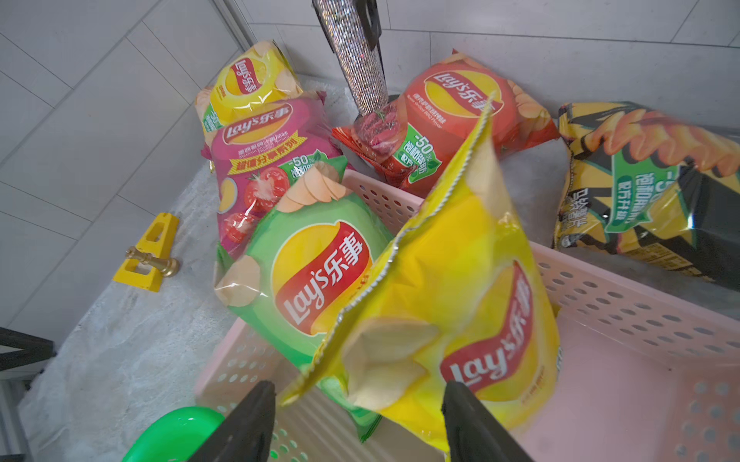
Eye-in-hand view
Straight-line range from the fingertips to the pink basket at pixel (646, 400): 25.7 cm.
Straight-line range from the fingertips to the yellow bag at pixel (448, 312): 4.9 cm.
